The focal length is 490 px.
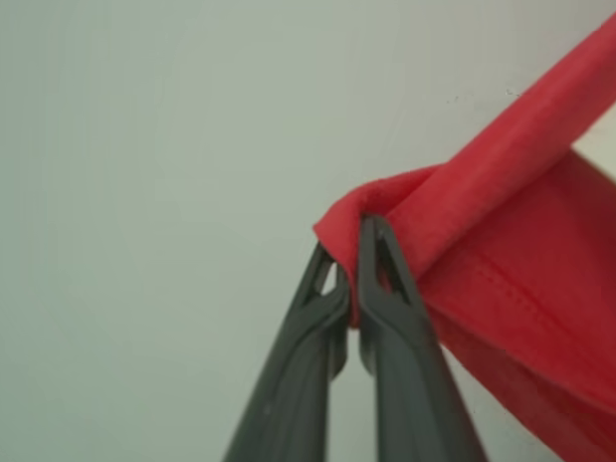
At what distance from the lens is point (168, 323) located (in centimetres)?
31.7

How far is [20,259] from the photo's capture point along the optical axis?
0.365 metres

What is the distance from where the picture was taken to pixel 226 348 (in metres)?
0.294

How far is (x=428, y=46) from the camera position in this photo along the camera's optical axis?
0.302 metres

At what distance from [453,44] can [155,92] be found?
0.197m

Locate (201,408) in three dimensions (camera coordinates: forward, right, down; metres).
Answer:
(0.298, -0.064, 0.108)

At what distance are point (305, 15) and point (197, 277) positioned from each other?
18.1 cm

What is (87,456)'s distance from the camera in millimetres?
316

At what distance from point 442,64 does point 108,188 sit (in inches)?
9.50

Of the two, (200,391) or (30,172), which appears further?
(30,172)

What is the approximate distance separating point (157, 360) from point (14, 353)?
140 millimetres

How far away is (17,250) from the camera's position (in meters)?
0.364

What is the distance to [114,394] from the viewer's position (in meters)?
0.313

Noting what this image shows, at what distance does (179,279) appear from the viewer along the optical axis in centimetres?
32.7

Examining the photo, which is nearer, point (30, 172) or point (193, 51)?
point (193, 51)

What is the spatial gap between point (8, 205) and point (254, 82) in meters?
0.204

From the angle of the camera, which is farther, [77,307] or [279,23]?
[77,307]

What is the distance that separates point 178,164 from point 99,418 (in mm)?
169

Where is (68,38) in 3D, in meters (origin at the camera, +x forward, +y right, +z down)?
(0.332, -0.162, -0.130)

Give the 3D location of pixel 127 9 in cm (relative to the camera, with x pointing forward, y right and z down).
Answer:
(31.9, -11.8, -14.5)

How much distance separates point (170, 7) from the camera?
1.029 feet
